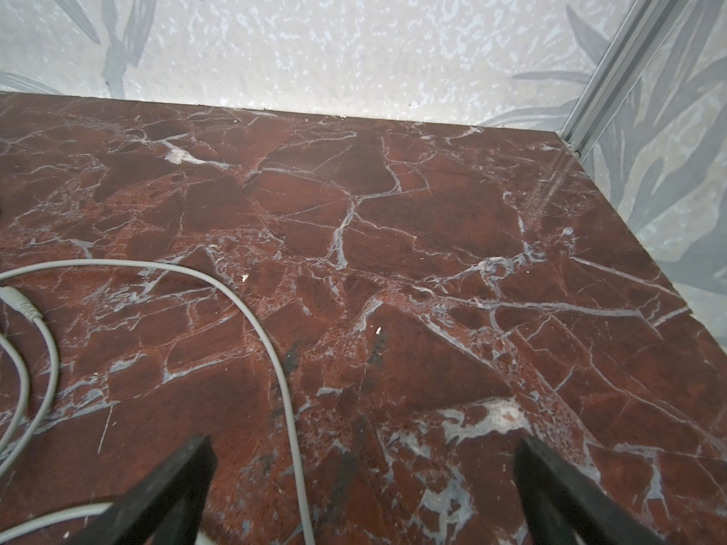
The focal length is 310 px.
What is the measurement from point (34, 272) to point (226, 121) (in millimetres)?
223

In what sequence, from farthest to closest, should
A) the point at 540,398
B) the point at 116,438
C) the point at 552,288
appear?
the point at 552,288 > the point at 540,398 > the point at 116,438

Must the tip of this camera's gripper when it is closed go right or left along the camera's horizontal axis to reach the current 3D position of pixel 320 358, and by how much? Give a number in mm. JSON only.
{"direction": "left", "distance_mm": 25}

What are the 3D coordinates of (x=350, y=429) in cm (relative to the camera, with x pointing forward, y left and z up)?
(16.7, 0.7, -8.0)

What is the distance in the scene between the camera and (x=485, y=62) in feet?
1.239

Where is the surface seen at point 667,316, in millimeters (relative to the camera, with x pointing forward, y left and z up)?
(235, -230, -31)

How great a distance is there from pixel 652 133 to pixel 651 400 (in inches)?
11.71

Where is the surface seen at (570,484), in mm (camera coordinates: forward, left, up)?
(71, -47, -46)

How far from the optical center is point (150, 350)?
7.17 inches

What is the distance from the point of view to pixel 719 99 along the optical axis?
287mm

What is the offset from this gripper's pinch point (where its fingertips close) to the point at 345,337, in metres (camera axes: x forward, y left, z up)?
(0.105, 0.010, 0.011)

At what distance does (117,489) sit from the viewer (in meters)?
0.141

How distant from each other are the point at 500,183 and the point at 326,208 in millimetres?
184

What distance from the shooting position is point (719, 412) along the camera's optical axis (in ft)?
0.632

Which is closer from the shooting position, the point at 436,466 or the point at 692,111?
the point at 436,466

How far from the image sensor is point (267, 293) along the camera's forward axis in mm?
214

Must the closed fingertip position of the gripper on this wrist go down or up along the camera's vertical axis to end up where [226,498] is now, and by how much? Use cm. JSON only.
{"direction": "down", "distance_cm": 4.9}

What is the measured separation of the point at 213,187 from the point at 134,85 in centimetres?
23.5

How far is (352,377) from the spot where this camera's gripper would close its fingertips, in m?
0.091

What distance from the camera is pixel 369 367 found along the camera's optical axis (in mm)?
189

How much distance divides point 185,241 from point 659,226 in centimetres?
46.1

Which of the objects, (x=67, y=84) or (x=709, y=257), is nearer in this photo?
(x=709, y=257)

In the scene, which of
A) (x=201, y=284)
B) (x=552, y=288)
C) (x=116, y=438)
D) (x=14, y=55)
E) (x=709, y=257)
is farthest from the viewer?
(x=14, y=55)

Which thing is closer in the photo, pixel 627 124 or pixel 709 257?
pixel 709 257

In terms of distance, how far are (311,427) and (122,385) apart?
0.108 metres

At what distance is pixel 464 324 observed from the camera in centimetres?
21.3

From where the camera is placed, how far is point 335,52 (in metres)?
0.365
